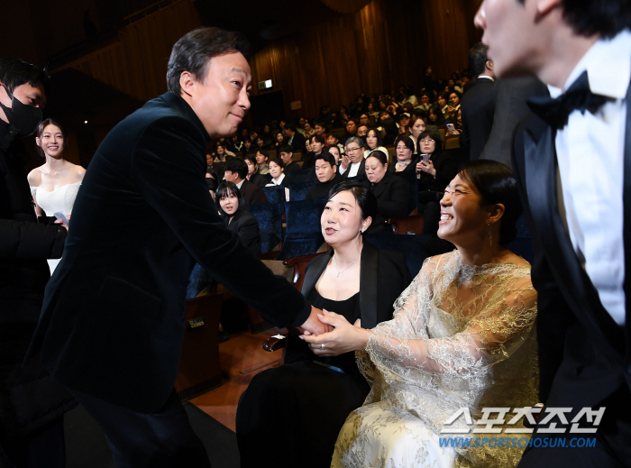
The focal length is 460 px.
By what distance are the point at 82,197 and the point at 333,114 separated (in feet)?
36.7

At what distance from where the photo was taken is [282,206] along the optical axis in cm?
542

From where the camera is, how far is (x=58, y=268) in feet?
3.83

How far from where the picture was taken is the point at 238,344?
3.53 meters

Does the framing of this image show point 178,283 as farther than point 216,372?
No

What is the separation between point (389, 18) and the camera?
559 inches

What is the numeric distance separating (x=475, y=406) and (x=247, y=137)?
12.1 meters

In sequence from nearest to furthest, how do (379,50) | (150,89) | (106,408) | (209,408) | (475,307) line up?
(106,408) → (475,307) → (209,408) → (150,89) → (379,50)

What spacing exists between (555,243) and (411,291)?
102 cm

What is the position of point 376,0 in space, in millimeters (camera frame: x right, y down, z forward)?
(1852, -7107, 14125)

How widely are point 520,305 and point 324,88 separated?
553 inches

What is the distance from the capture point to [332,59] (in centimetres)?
1428

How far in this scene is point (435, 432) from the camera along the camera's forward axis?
1.32 metres

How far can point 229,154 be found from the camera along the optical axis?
1052 cm

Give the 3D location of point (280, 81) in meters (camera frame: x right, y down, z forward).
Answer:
(-1.13, -4.97, 15.13)

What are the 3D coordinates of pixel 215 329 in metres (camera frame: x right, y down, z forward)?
(-0.60, 0.58, 2.81)

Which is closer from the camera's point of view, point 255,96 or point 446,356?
point 446,356

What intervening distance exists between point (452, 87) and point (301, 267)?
8772 millimetres

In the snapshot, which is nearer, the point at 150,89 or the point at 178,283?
the point at 178,283

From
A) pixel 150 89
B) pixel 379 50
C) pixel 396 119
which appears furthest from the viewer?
pixel 379 50

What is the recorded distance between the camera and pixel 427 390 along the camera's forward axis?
1.40m

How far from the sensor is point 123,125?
3.74ft

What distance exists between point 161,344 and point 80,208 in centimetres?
39
